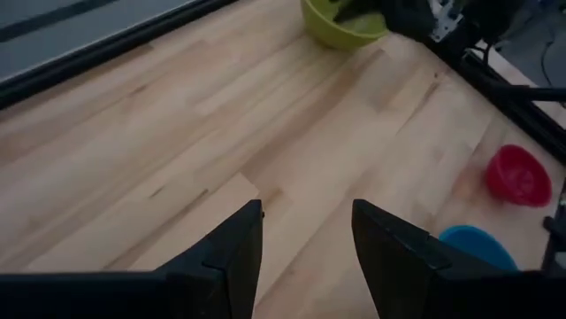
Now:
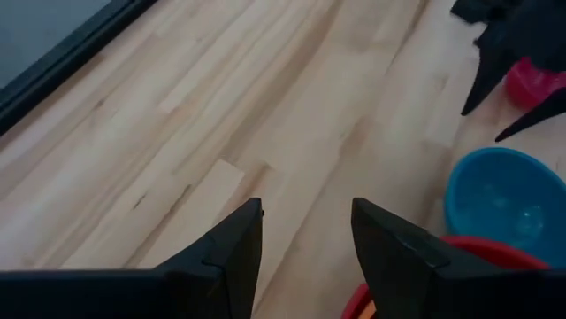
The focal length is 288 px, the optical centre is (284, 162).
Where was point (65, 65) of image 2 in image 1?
[117, 45]
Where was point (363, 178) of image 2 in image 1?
hidden
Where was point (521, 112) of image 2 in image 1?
[493, 199]
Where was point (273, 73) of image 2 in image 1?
[302, 108]
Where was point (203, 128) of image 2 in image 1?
[231, 140]
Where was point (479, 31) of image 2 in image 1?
[473, 123]
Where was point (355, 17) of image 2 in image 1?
[379, 80]
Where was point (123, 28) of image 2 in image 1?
[177, 27]
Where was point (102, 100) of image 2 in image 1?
[142, 87]
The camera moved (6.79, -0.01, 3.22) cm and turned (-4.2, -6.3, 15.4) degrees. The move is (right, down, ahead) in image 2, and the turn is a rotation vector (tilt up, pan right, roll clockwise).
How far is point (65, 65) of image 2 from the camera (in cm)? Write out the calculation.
Match in image 1: (117, 45)
Lens distortion: small
Corrected for the turn = (117, 45) rotated by (4.2, 6.3, -15.4) degrees = (127, 71)
Parallax in x = 127 − 65 = 62 px
Pixels from centre = 127 − 284 = -157 px
Depth = (focal length × move right − pixels from centre × move ahead) / parallax = (288 × 6.79 − (-157) × 3.22) / 62 = (1955.52 − (-505.54)) / 62 = 2461.06 / 62 = 39.7 cm
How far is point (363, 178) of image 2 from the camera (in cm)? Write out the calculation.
Match in image 1: hidden, so can't triangulate
Depth ≈ 38.0 cm
